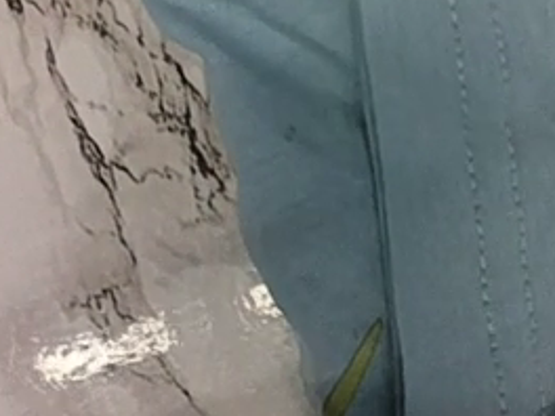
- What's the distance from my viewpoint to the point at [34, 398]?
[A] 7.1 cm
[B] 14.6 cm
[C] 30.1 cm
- B
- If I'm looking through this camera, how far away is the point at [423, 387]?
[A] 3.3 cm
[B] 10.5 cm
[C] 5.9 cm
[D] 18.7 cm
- B
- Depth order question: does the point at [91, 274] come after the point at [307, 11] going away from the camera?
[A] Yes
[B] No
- A
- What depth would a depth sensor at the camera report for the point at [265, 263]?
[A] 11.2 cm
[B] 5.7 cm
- A
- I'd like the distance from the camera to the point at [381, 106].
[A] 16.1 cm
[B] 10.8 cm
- B
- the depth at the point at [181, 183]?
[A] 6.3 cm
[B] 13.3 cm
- B
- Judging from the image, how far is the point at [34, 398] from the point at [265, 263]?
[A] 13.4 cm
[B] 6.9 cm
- B
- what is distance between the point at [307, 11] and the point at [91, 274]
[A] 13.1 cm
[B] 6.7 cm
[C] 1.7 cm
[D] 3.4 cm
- B
